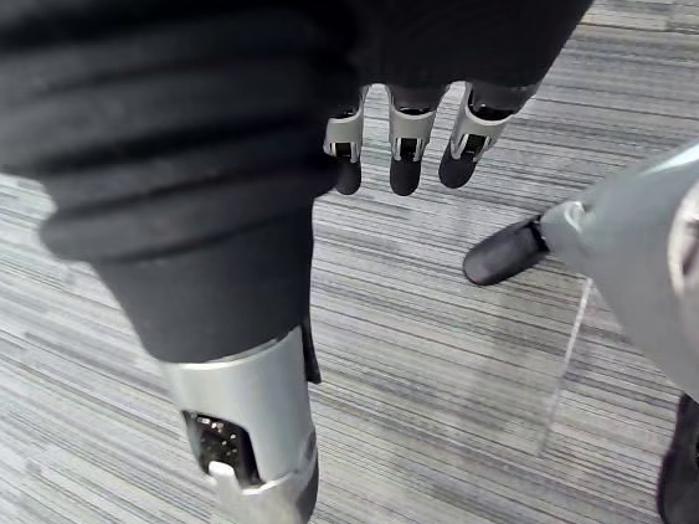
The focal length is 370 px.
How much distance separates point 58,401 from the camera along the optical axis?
2.599 feet

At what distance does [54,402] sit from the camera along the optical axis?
0.796 meters

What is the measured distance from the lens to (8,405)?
830mm

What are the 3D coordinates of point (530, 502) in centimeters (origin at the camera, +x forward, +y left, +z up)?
(52.8, -26.1, -34.7)

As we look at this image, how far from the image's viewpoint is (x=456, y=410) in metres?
0.569

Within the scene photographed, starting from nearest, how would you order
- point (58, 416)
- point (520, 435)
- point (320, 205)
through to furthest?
1. point (520, 435)
2. point (320, 205)
3. point (58, 416)

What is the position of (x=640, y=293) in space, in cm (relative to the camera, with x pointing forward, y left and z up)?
(19.5, -15.1, -1.7)

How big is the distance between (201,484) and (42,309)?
1.752 feet

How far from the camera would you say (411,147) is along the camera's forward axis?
17.9cm

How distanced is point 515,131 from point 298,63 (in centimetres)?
62.6

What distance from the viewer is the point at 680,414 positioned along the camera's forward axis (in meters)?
0.488

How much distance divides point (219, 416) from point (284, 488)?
22mm

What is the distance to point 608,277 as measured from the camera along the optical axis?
0.759 feet

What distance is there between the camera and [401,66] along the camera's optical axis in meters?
0.067

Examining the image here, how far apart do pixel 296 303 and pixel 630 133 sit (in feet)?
2.170

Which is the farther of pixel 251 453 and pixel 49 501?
pixel 49 501

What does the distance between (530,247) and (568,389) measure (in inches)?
8.22

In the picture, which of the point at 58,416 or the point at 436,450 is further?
the point at 58,416

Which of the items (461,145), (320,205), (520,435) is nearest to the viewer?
(461,145)

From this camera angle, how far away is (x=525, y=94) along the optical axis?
119 millimetres

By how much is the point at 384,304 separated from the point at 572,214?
0.340 m

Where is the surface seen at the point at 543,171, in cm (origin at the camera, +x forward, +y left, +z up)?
(57.1, -29.0, 13.5)

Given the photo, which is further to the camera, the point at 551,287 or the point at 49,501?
the point at 49,501
